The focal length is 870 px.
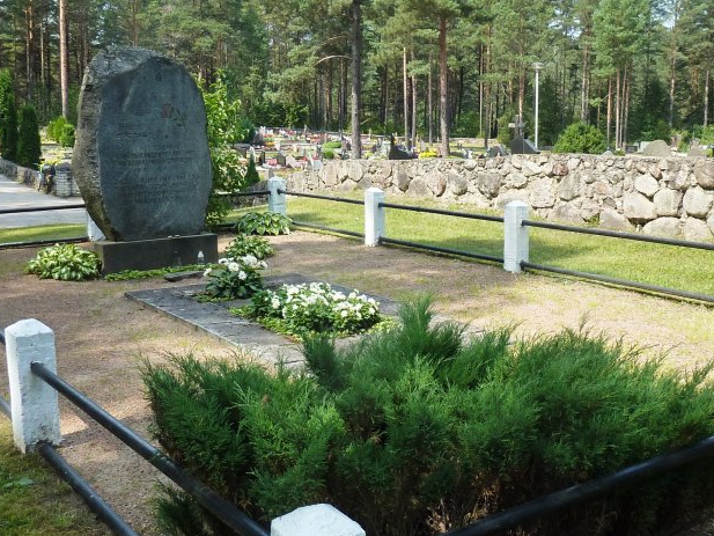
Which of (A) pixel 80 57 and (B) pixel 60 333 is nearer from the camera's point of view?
(B) pixel 60 333

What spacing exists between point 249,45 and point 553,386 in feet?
231

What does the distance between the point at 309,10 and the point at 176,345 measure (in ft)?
106

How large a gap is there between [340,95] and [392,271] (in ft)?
162

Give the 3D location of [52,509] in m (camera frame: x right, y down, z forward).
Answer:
(-1.43, 1.15, 4.22)

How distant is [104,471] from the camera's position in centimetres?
469

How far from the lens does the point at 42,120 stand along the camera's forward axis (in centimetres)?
6446

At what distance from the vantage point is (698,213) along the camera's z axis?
1250 centimetres

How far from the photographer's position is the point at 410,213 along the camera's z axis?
17.1 m

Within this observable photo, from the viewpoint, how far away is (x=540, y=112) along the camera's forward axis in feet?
228

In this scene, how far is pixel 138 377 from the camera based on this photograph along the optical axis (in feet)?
21.0

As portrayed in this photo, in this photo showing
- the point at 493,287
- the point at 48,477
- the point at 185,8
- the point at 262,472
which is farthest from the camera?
the point at 185,8

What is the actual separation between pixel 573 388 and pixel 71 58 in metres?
75.9

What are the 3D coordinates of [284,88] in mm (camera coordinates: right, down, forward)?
(-3838, -9583, 47551)

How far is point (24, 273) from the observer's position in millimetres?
11027

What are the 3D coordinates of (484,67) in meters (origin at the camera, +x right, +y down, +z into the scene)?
(9.95, -15.56, 67.79)

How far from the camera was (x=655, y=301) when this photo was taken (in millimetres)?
8467

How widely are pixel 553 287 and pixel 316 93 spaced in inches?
2730

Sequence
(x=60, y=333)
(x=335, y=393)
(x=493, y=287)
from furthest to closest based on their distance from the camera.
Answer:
1. (x=493, y=287)
2. (x=60, y=333)
3. (x=335, y=393)

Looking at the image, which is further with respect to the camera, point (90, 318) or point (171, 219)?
point (171, 219)

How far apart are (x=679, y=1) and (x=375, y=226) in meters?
63.6

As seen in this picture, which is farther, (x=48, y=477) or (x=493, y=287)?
(x=493, y=287)

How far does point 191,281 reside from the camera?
10.3m
